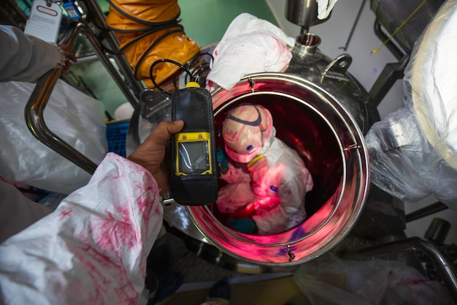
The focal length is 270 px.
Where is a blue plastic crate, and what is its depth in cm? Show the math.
Pixel: (117, 137)
Endpoints: (117, 122), (117, 153)
Apparent size = 153 - 122 = 31 px
Actual size ≈ 19.0 cm
Distance from the camera = focal length * actual size / apparent size = 270 * 19.0 / 31 = 165.5 cm
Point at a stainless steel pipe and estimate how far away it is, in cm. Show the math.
Pixel: (47, 90)
Endpoints: (50, 147), (90, 30)
Apparent size = sqrt((90 - 50)^2 + (147 - 30)^2) = 124 px
Actual size ≈ 41.1 cm
Distance from the camera = focal length * actual size / apparent size = 270 * 41.1 / 124 = 89.5 cm
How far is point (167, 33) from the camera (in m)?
1.246
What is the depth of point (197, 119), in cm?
82.6
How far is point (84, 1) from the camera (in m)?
1.190
